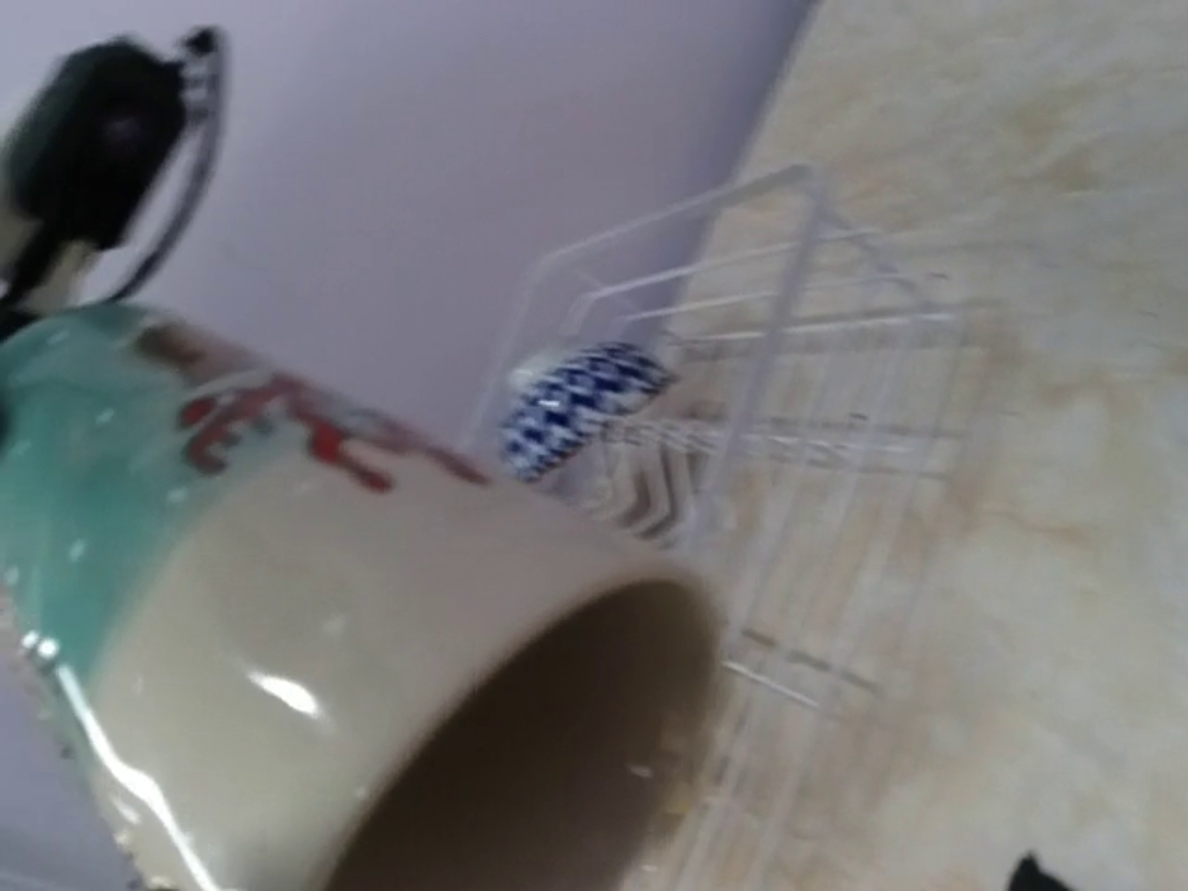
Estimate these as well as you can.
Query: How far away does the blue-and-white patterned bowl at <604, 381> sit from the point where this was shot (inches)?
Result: 19.9 inches
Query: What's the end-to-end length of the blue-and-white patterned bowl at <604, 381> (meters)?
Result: 0.096 meters
